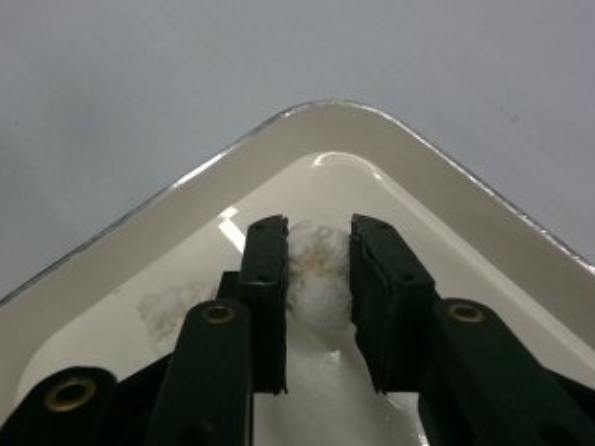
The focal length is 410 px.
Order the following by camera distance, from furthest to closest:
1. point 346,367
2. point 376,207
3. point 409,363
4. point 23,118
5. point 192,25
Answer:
1. point 192,25
2. point 23,118
3. point 376,207
4. point 346,367
5. point 409,363

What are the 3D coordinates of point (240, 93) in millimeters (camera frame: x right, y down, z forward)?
(-23, -52, 163)

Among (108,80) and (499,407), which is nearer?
(499,407)

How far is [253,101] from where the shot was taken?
0.16 meters

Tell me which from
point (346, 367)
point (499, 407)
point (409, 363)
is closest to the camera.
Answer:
point (499, 407)

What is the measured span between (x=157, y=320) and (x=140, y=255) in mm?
34

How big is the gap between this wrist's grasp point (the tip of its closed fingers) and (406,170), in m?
0.04

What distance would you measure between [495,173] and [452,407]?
0.335ft

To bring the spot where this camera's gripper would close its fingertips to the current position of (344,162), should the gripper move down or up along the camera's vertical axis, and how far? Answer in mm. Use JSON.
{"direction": "up", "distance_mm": 28}

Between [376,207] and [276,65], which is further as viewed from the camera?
[276,65]

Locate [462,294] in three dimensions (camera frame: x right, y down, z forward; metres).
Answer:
(0.048, 0.021, 0.118)

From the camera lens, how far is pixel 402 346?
71mm

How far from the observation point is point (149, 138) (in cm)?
15.3

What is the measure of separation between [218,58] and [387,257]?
0.439ft

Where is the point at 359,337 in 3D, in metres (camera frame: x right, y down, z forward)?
(0.013, 0.024, 0.087)

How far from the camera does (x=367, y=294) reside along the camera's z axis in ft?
0.27

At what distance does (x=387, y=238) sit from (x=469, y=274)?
0.167ft

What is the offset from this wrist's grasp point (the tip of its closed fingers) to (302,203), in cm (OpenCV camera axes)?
(-0.3, -1.3, 2.2)

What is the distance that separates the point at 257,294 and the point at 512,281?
84 millimetres

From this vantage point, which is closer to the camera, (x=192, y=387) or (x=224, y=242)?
(x=192, y=387)

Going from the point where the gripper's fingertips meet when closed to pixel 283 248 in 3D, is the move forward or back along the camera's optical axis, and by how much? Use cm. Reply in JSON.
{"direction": "back", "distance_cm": 2.6}

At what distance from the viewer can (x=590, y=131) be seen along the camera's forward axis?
5.82 inches

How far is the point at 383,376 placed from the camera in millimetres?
74

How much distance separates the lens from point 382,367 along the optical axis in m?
0.07

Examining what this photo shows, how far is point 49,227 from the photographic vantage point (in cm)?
13.6

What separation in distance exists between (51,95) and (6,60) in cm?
3.7

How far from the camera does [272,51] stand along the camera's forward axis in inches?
6.85
